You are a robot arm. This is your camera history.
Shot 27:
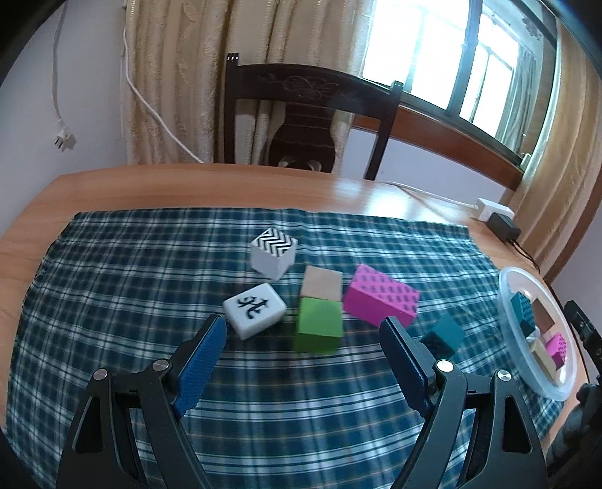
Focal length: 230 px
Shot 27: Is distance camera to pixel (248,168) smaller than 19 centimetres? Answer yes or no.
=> No.
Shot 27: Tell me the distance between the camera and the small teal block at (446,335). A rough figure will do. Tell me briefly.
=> That's 15 centimetres.
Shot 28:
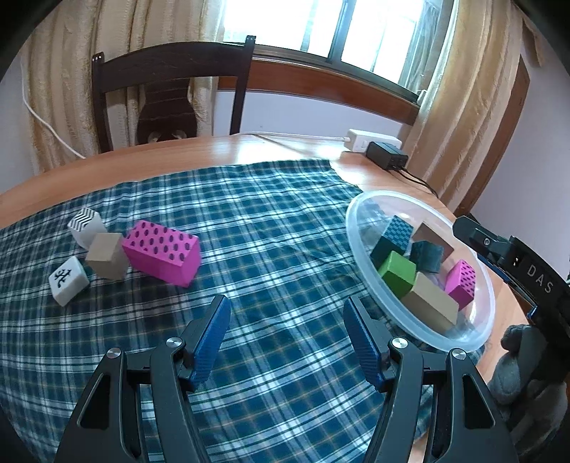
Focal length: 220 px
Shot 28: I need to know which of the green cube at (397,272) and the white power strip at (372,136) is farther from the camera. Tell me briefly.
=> The white power strip.
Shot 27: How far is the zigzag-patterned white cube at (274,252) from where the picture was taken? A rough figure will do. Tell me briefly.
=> About 19 centimetres.
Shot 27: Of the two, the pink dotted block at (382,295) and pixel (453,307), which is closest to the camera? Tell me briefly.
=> That would be the pink dotted block at (382,295).
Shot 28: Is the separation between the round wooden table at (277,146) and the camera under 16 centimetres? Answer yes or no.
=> No.
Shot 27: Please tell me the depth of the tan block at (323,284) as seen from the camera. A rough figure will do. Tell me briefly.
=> 17 centimetres from the camera.
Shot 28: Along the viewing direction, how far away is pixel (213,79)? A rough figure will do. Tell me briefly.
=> Pixel (213,79) sits about 44 centimetres away.
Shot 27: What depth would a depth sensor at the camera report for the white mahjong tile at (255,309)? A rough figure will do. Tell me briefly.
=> It's about 16 centimetres away.
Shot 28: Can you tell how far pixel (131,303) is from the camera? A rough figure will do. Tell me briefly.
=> Around 14 centimetres.
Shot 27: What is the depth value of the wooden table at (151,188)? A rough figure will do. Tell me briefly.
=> About 29 centimetres from the camera.
